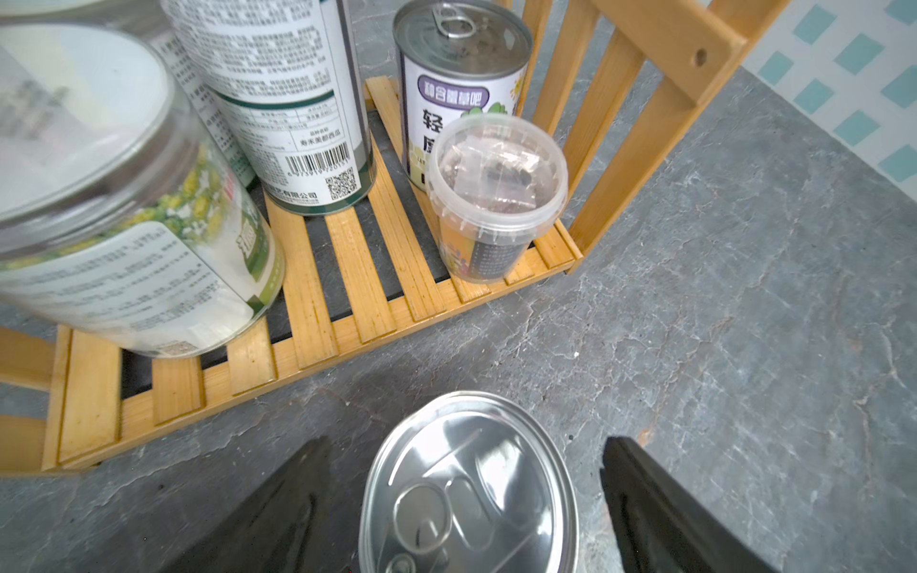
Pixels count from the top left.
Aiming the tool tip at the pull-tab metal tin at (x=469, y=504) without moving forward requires 0.2 cm right and 2.9 cm down.
